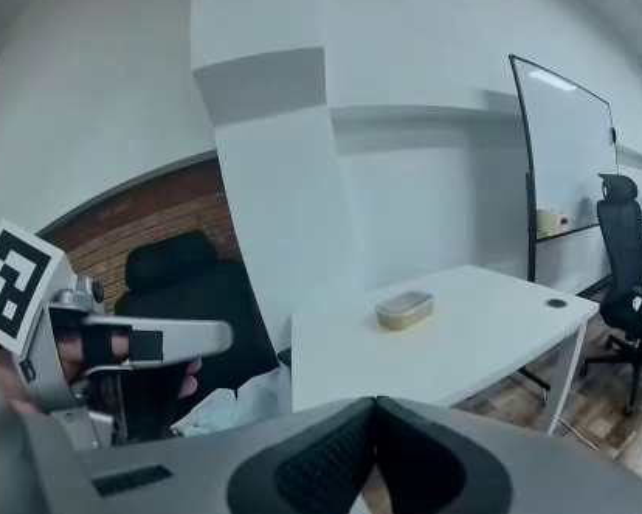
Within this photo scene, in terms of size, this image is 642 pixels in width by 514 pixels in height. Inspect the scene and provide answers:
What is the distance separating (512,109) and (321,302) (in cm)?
132.4

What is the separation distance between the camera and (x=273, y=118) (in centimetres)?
78.2

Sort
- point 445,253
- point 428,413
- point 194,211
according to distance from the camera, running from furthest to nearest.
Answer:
point 445,253, point 194,211, point 428,413

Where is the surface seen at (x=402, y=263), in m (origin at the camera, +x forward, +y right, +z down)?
(1.063, 0.384, 0.025)

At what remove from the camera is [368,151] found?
989 mm

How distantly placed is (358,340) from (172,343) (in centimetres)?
47.6

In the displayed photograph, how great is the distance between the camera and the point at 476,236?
107.5 centimetres

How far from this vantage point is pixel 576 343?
36.8cm

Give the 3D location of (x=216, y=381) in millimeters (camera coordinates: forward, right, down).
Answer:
(796, -408, 445)

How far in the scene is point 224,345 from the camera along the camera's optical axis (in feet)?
0.56

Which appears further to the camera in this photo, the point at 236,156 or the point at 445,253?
the point at 445,253

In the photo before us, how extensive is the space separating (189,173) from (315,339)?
2.789 ft

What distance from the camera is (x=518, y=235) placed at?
1092 millimetres

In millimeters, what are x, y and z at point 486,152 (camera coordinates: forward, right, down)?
(1020, 854, -596)

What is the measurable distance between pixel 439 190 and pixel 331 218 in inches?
23.55

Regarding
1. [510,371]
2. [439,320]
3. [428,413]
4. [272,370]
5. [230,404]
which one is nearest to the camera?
[428,413]

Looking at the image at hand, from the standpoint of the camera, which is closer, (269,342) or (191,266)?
(191,266)

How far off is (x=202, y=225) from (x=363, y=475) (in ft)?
3.52

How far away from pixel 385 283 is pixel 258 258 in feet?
1.91

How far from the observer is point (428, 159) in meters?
1.01

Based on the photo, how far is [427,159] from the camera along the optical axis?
3.308 ft

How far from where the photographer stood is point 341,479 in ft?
0.22

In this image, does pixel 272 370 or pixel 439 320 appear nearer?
pixel 439 320
